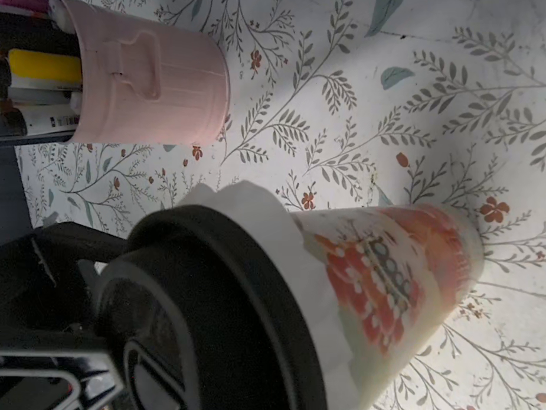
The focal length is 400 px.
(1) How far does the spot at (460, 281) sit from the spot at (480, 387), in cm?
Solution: Somewhere around 8.9cm.
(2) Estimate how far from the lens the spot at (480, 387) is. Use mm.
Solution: Approximately 222mm.
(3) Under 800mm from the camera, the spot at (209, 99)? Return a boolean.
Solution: true
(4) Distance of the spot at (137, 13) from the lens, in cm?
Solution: The depth is 45.7cm.
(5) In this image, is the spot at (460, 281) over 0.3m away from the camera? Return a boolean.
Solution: false
